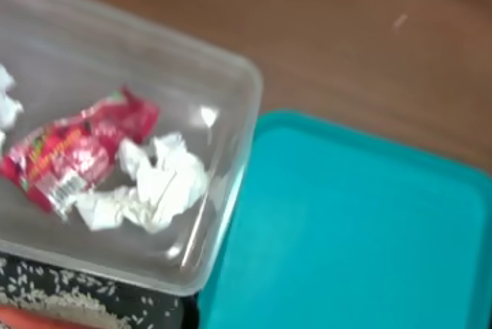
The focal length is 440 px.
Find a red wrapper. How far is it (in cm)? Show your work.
Pixel: (59, 163)
Edges: (25, 193), (131, 94)
Size in the image = √((131 − 25)² + (193 − 94)²) = 145 px
Real size ≈ 12.1 cm
Distance = focal length × real size / size in the image = 440 × 12.1 / 145 = 36.7 cm
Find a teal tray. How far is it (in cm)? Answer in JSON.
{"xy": [346, 299], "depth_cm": 44.9}
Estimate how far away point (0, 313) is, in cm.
37.0
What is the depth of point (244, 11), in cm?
45.2
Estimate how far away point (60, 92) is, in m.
0.40
